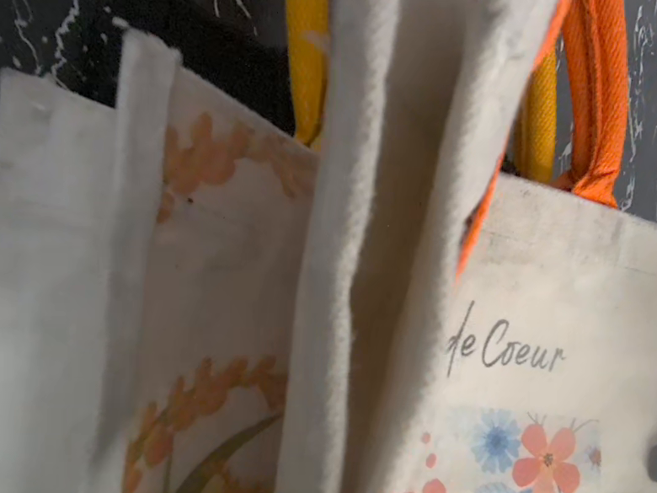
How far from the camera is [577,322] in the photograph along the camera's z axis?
0.271 m

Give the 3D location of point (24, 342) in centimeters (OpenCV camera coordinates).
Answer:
(-8.0, 2.4, 14.6)

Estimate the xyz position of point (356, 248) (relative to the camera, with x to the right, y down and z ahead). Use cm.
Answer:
(0.4, 0.1, 8.7)

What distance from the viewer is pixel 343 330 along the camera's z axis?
0.086 meters

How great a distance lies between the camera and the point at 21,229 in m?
0.147

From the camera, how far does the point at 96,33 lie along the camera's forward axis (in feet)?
0.541

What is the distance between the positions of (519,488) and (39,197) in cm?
22.8

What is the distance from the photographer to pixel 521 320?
0.258 m

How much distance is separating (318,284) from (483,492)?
20.2 centimetres

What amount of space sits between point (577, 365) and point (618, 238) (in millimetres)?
61

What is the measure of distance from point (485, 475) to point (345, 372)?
0.194 metres

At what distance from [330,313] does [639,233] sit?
9.90 inches

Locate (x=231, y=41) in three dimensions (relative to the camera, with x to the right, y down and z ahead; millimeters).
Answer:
(-32, -61, 197)

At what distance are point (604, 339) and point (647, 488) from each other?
7.9 cm

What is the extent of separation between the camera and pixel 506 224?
9.88 inches

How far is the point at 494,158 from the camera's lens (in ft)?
0.324

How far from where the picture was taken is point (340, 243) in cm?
8.7

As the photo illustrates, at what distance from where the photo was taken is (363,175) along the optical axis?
0.289 feet
